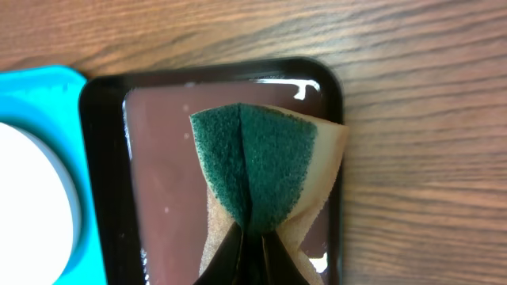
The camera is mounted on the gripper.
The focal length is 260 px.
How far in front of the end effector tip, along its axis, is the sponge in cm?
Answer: 0.8 centimeters
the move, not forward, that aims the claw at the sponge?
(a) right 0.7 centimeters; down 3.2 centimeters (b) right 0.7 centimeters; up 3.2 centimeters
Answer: (b)
